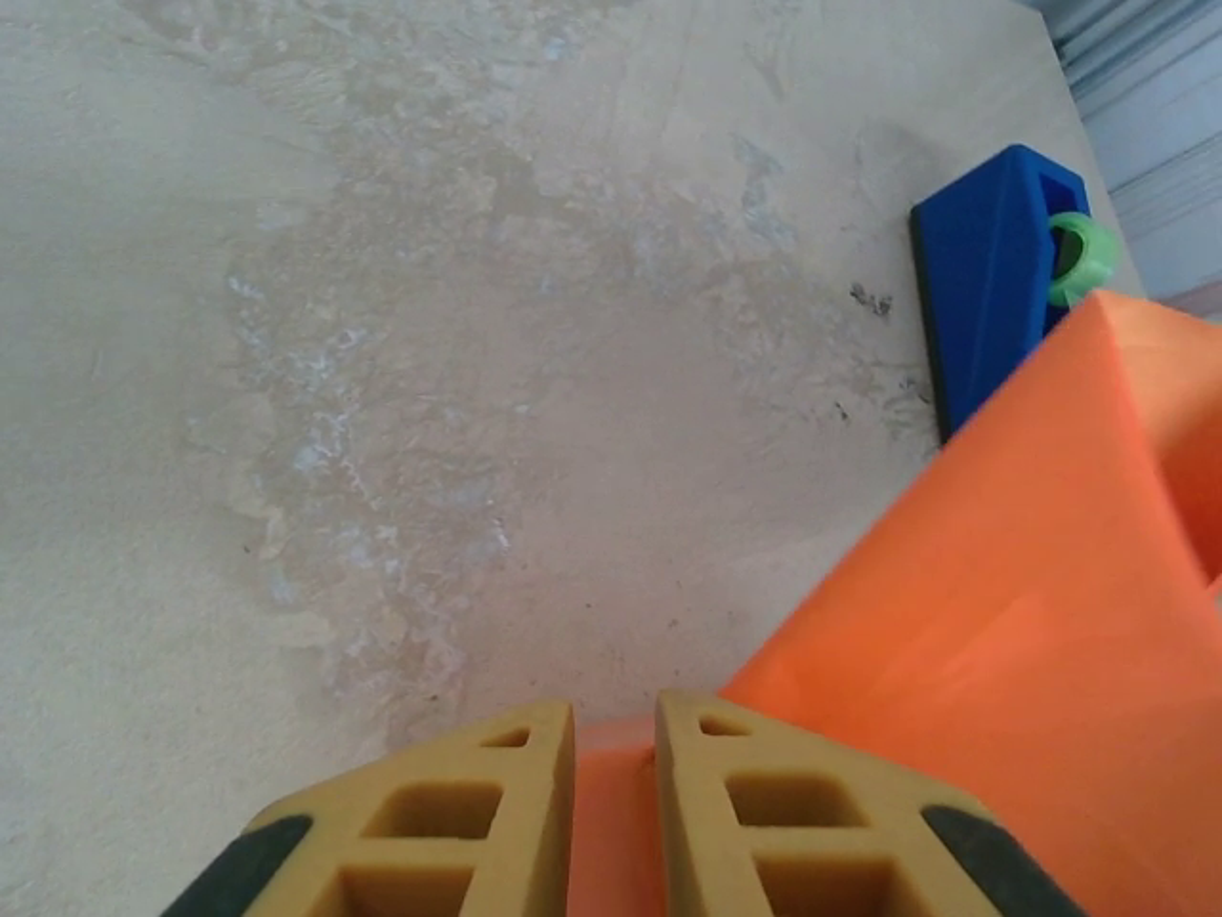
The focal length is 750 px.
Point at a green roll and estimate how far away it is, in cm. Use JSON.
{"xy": [1085, 255], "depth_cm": 35.3}
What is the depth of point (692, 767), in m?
0.072
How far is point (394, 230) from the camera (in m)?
0.261
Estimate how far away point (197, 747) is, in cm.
19.1
